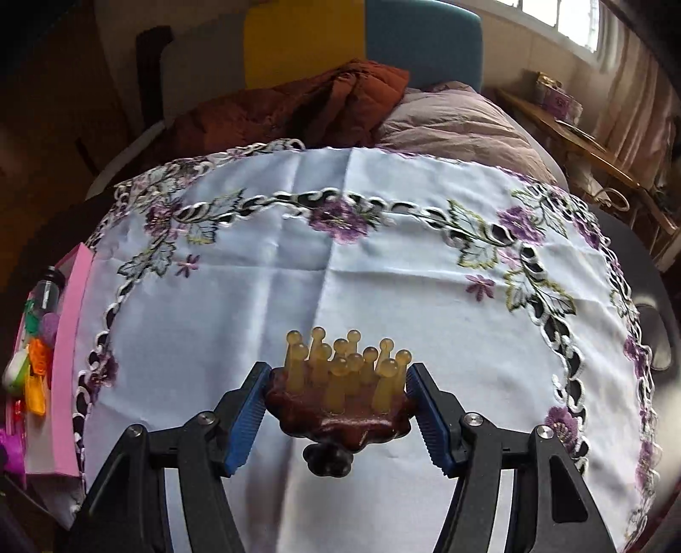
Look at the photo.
The range from the camera to the dark brown wooden massager seen at 336,419 is 8 centimeters.
In the real scene, the dark brown wooden massager seen at 336,419 and the spot at pixel 452,379 are separated by 12 centimeters, point to point.
The camera is separated from the white embroidered cloth seen at 341,264 by 22 centimeters.
Compared with the spot at pixel 452,379, the spot at pixel 519,269 is farther from the lens by 5 centimeters.
The spot at pixel 465,178 appears at a camera distance of 29 centimeters.
Measured from the camera, the spot at pixel 185,277 is 21 centimeters away.
Of the two, the spot at pixel 552,243 and the spot at pixel 498,326, the one nearest the camera is the spot at pixel 498,326.
The 3D distance between the white embroidered cloth seen at 341,264 and the spot at pixel 490,283 comes to 13 centimeters.
